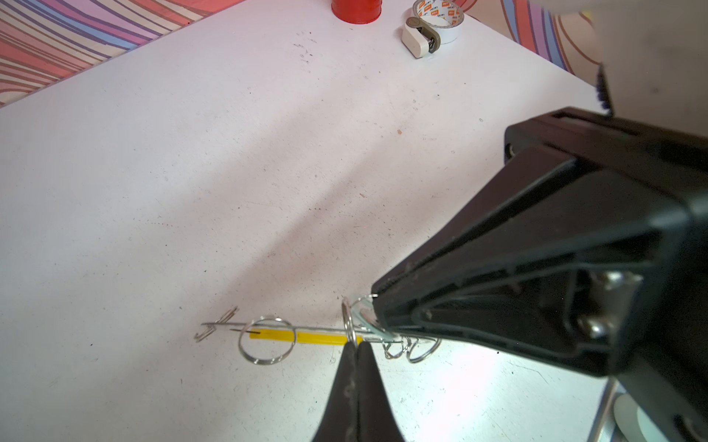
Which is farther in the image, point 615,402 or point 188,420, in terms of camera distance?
point 615,402

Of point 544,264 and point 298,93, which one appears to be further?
point 298,93

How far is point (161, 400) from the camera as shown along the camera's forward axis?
20.6 cm

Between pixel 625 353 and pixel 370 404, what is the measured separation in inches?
3.18

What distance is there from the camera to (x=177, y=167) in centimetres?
29.8

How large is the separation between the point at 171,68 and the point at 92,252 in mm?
267

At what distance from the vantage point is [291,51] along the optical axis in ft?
1.313

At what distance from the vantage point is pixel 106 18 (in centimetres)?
36.5

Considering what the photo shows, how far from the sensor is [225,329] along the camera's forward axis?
0.756ft

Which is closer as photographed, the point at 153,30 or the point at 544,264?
the point at 544,264

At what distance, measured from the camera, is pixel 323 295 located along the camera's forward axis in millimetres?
248

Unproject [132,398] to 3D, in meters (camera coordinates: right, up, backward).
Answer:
(-0.186, -0.141, -0.205)

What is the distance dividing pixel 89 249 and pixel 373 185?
1.002ft

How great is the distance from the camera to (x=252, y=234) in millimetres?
269

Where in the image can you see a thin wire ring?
(349, 325)

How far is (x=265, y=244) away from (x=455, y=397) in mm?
227

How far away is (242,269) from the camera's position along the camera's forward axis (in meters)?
0.253

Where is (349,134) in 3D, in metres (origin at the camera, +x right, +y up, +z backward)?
(-0.010, 0.103, -0.335)
